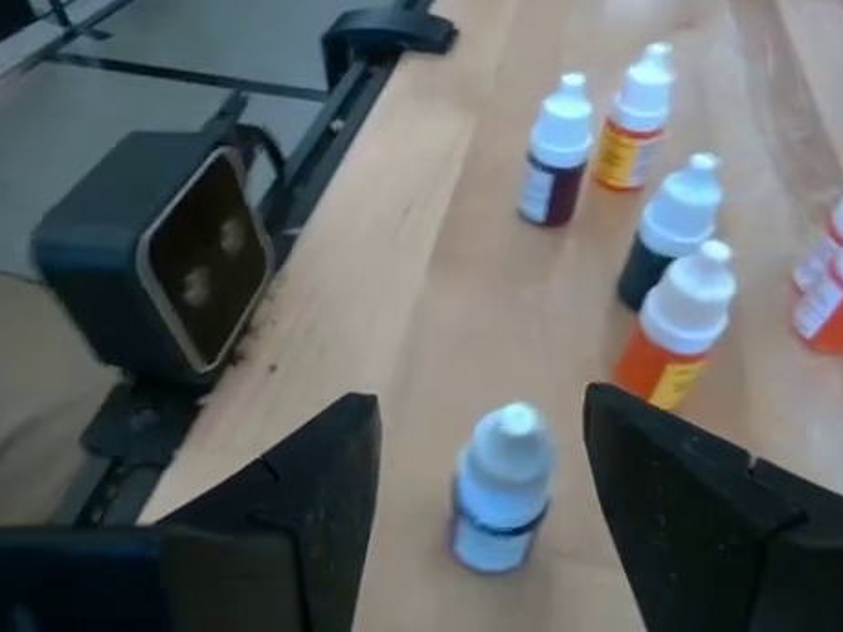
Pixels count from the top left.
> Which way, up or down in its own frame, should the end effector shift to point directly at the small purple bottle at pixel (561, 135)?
up
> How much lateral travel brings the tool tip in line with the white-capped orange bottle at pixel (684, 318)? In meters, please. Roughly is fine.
0.04m to the right
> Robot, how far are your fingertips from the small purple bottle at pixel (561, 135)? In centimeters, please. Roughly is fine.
10cm
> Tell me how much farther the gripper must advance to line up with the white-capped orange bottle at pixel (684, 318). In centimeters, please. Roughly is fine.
2cm
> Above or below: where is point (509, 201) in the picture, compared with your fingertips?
above
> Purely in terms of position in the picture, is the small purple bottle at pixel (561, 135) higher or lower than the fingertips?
higher
